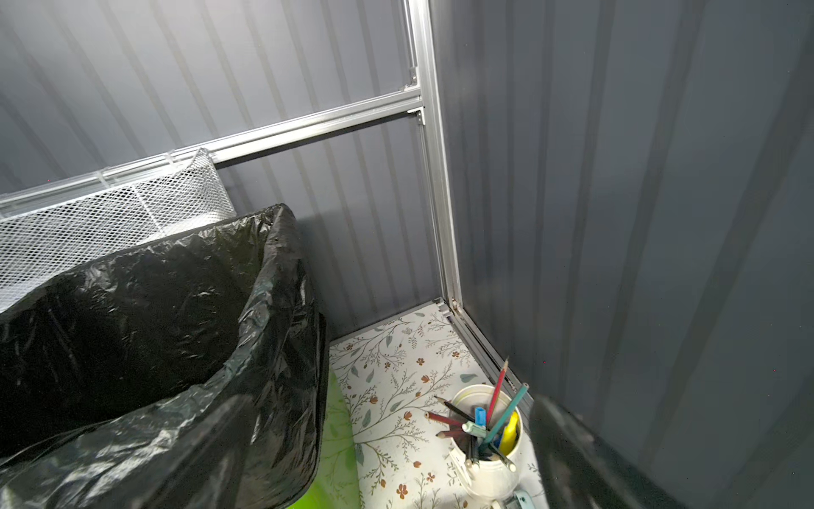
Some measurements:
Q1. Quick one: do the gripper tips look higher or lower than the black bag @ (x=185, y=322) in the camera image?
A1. lower

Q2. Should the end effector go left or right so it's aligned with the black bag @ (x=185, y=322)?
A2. left

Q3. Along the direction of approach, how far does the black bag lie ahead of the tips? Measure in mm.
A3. 267 mm

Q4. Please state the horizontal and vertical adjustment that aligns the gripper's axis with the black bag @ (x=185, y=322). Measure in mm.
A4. 299 mm left / 190 mm down

